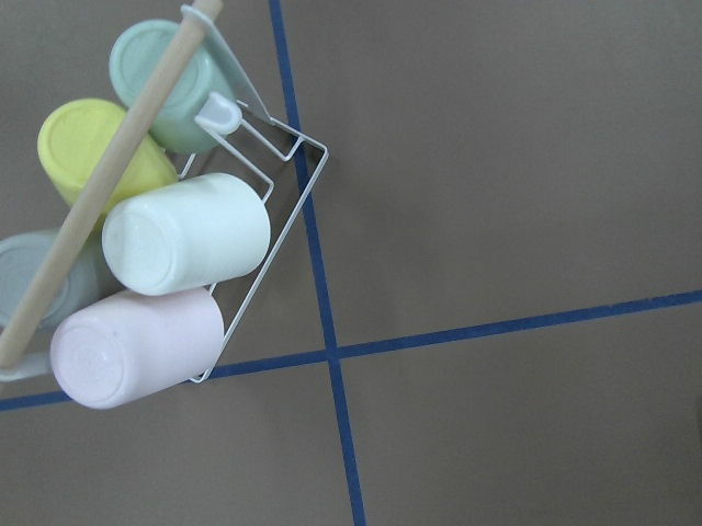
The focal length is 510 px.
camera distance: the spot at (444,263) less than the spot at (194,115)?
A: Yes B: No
B: No
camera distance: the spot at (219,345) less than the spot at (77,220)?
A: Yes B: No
B: No
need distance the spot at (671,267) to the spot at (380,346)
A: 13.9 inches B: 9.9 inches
B: 9.9 inches
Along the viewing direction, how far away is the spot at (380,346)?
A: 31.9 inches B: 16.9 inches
B: 16.9 inches
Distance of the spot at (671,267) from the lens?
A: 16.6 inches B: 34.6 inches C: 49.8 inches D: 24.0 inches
A: 16.6 inches
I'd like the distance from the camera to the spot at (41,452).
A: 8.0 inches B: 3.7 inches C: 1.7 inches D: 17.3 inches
D: 17.3 inches
